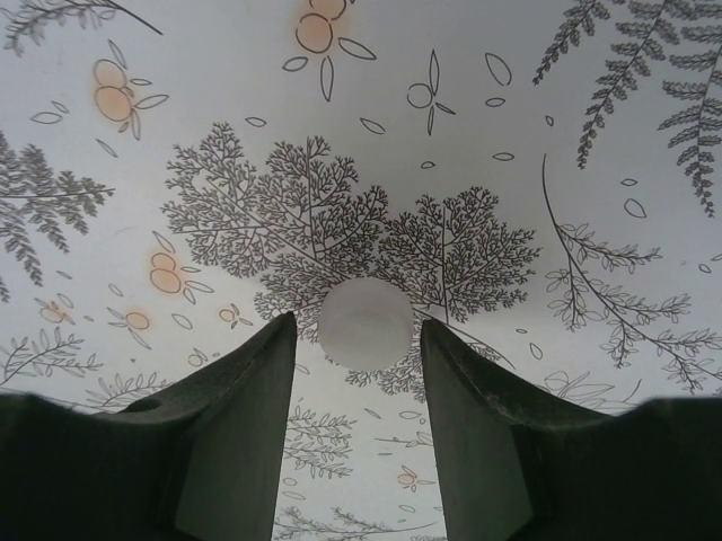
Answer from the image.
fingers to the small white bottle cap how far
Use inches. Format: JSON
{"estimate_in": 0.3}
